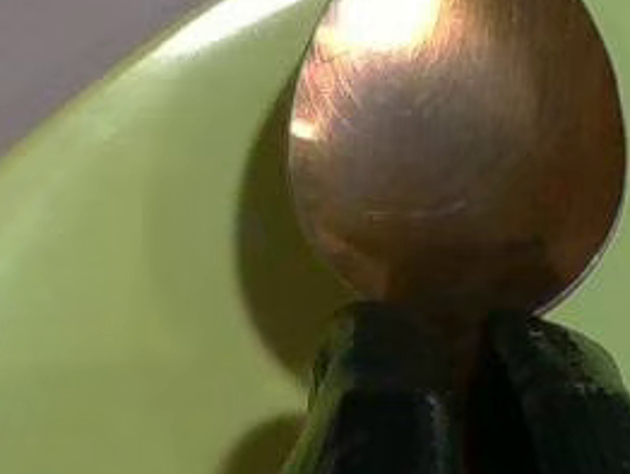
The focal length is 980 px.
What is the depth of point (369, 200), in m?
0.12
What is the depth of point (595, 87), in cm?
11.8
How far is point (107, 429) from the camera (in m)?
0.11
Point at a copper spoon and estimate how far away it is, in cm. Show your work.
Location: (458, 109)
Edge pixels: (326, 13), (603, 244)
Apparent span = sqrt((603 - 326)**2 + (244 - 13)**2) = 361 px
Physical span ~ 4.4 cm
Depth = focal length * physical span / apparent span = 980 * 4.4 / 361 = 11.9 cm
